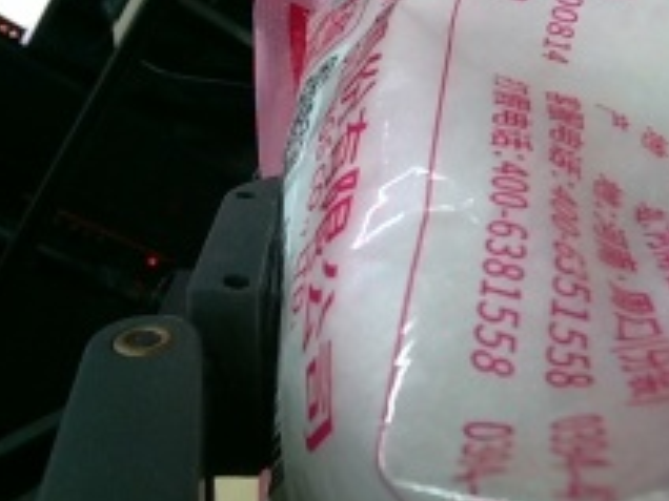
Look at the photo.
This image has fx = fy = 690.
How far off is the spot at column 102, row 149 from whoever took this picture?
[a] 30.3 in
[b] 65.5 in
b

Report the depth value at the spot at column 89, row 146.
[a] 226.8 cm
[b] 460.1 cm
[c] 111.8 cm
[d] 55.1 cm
c

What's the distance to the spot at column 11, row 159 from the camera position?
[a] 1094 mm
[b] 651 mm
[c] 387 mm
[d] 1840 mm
d

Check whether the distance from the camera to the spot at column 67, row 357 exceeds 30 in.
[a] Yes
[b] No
a

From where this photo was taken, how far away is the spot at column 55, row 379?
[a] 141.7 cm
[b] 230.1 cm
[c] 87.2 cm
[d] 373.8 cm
a

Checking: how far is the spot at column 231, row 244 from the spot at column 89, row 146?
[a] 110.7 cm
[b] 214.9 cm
a

